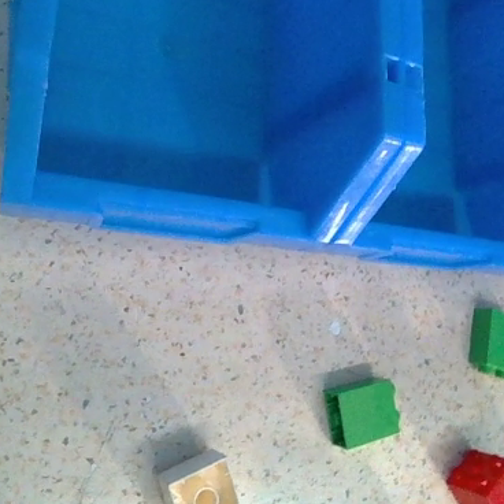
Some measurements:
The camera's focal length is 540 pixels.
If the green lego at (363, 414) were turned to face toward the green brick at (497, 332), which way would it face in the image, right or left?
right
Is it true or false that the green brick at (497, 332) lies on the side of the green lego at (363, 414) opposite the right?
false
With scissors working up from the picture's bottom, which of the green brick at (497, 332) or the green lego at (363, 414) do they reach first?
the green lego
